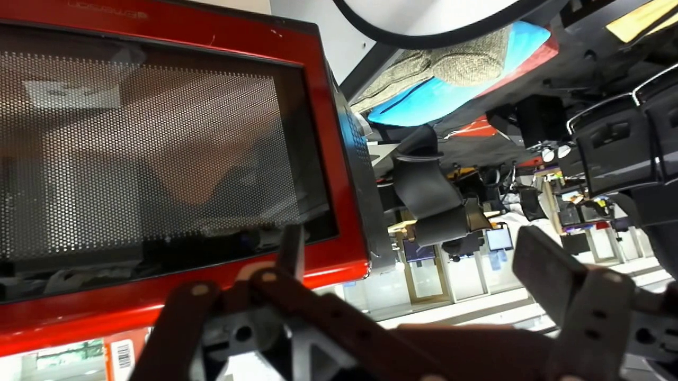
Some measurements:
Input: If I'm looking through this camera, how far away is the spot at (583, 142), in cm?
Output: roughly 324.4 centimetres
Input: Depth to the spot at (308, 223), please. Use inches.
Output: roughly 13.5 inches
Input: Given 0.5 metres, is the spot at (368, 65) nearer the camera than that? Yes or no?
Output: no
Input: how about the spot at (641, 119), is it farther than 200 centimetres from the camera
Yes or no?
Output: yes
